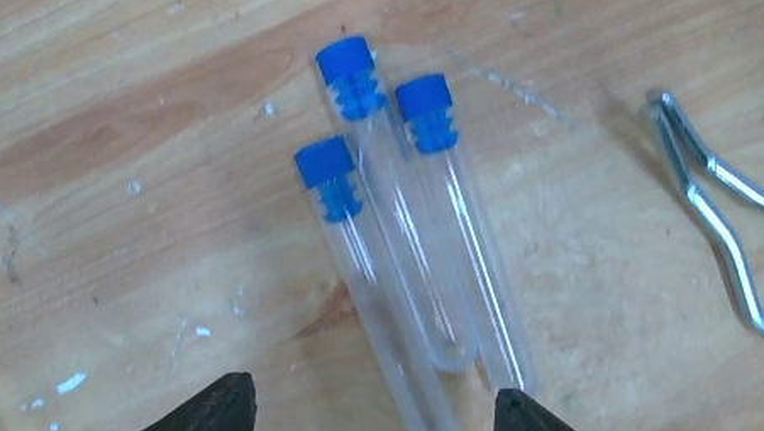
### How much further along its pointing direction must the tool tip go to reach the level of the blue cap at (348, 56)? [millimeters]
62 mm

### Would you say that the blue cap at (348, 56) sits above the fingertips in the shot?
yes

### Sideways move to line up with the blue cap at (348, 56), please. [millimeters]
left by 7 mm

